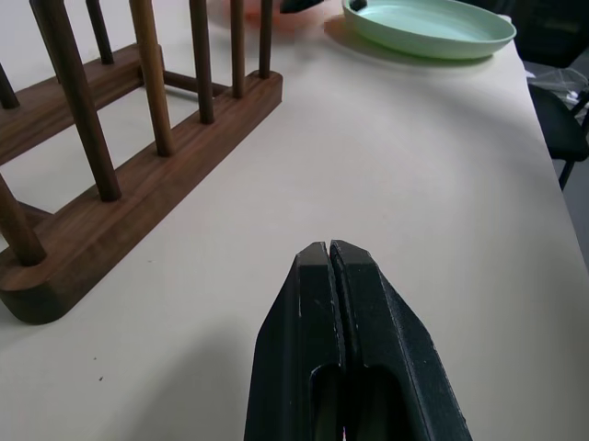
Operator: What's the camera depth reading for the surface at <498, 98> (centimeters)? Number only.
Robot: 31.8
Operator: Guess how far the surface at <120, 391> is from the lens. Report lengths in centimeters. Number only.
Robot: 11.2
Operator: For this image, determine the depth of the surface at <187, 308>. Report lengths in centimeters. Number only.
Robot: 13.6
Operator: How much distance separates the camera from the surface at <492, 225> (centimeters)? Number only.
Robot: 19.1
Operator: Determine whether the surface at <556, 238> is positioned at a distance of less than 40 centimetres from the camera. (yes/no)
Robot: Yes.
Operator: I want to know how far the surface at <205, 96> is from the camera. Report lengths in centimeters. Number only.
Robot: 19.5
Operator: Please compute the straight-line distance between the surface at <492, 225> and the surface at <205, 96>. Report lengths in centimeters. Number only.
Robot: 16.8
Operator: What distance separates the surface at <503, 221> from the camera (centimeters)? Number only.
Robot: 19.4
